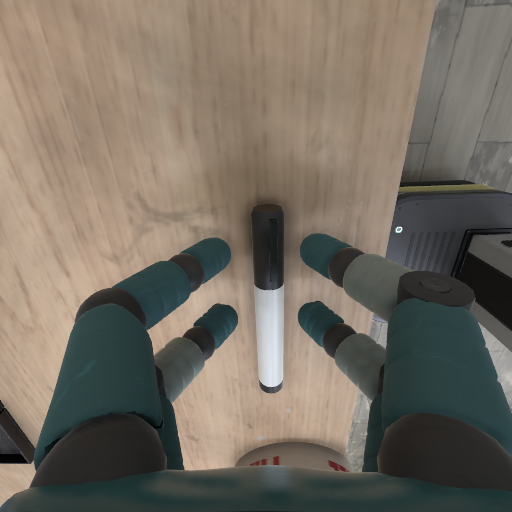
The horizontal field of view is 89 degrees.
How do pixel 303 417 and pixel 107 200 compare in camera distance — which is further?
pixel 303 417

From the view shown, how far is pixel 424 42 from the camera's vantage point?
4.41 inches

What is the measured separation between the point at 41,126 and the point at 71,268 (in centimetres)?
8.2

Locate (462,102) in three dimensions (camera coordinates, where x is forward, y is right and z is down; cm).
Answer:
(80.1, 63.6, -47.3)

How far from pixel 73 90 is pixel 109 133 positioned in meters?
0.022

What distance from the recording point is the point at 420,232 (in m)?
0.733

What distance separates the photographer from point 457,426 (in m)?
0.039

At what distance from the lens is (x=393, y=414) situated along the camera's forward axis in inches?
1.82

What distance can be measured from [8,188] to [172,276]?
0.129 metres

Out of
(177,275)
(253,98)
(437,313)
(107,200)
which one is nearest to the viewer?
(437,313)

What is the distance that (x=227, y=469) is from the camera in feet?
0.122

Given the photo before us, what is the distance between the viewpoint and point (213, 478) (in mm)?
34

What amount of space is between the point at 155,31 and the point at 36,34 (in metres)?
0.052

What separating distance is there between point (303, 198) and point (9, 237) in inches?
6.95

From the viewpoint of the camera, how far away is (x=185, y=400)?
0.724ft

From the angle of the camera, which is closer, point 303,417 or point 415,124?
point 303,417

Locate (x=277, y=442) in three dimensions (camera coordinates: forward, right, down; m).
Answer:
(0.245, 0.020, 0.175)

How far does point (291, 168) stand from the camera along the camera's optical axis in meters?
0.136

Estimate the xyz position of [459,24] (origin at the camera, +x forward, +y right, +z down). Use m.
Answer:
(0.720, 0.563, -0.641)

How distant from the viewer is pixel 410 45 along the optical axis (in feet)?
0.368

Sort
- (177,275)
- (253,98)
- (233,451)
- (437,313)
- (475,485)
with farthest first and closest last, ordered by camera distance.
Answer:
1. (233,451)
2. (253,98)
3. (177,275)
4. (437,313)
5. (475,485)

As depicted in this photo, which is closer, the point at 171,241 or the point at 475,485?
the point at 475,485

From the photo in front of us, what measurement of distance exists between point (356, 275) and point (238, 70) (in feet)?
0.341
